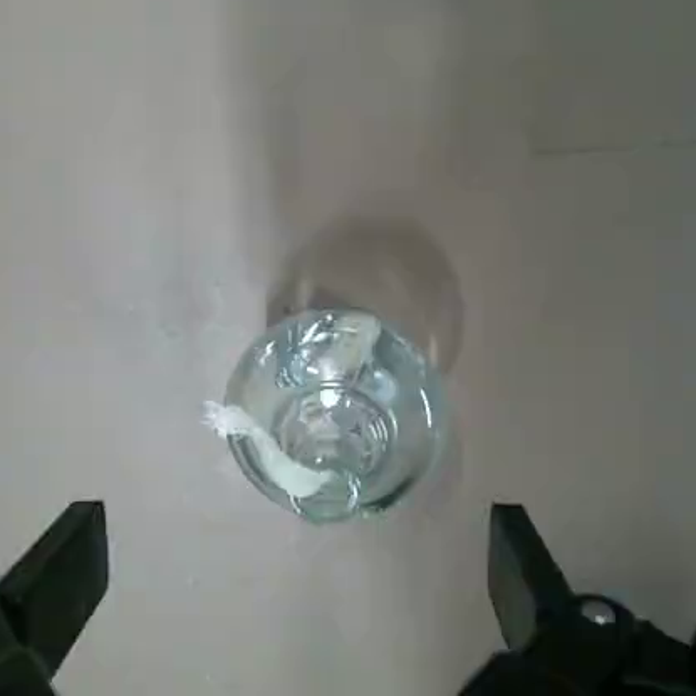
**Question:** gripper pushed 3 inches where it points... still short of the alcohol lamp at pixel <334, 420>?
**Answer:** No

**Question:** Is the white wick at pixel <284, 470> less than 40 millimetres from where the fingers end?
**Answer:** Yes

